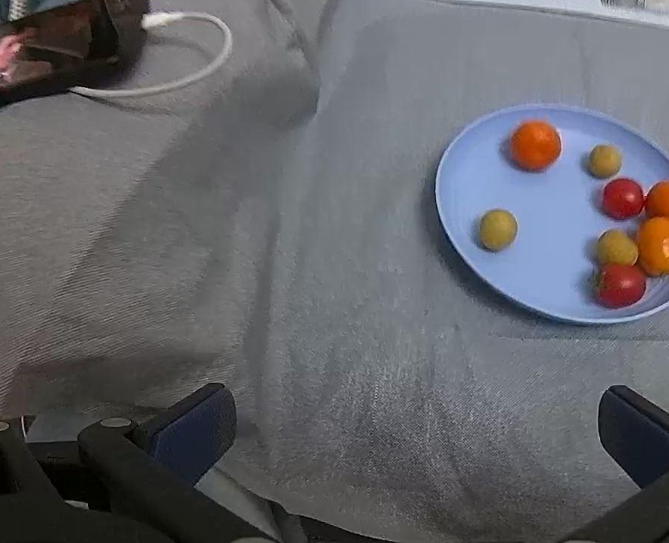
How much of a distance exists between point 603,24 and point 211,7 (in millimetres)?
413

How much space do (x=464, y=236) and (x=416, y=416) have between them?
0.123 metres

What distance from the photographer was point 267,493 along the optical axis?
275mm

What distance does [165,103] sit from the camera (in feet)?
0.883

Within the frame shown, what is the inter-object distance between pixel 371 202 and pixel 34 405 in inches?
10.37

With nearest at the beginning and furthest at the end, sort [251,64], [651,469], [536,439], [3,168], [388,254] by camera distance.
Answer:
[651,469] < [3,168] < [536,439] < [251,64] < [388,254]

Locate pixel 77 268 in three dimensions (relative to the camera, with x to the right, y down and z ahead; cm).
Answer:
(-10.9, -0.1, 21.9)

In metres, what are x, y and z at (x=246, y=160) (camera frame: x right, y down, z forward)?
(-0.056, -0.069, 0.346)

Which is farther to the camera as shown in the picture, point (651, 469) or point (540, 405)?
point (540, 405)

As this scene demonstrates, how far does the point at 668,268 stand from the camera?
1.027 ft

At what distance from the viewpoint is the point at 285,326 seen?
1.132 feet

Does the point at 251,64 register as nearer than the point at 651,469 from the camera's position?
No

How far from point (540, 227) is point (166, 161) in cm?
24.4

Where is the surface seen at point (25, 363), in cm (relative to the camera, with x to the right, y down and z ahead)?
(-12.5, 3.7, 19.8)

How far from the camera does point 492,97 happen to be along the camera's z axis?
1.463 ft

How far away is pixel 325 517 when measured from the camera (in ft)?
0.926

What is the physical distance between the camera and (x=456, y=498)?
280 mm

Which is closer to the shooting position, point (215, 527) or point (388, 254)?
point (215, 527)

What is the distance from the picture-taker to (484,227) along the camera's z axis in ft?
1.132

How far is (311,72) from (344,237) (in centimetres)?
13.3

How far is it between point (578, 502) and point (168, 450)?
0.805 ft

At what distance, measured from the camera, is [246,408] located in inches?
11.28

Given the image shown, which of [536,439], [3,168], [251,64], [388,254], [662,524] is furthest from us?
[388,254]
